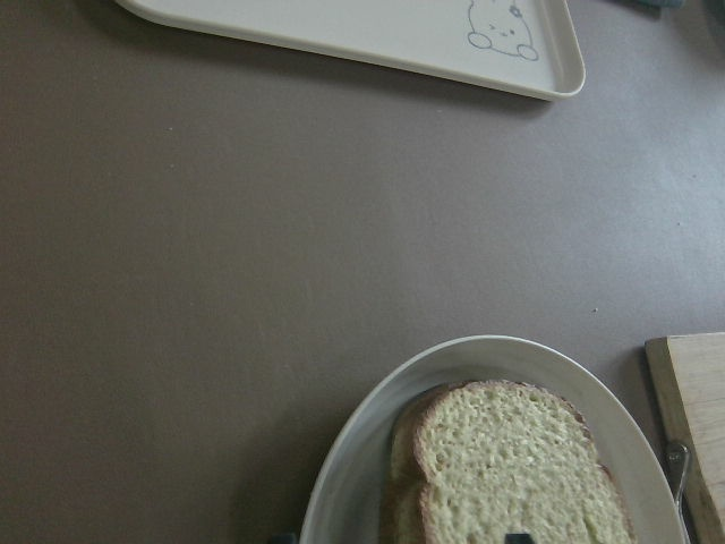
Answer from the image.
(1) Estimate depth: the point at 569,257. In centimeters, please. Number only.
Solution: 32.1
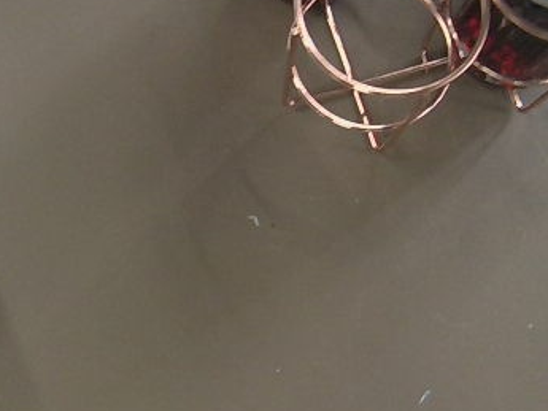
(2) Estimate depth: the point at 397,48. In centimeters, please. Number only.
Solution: 47.5
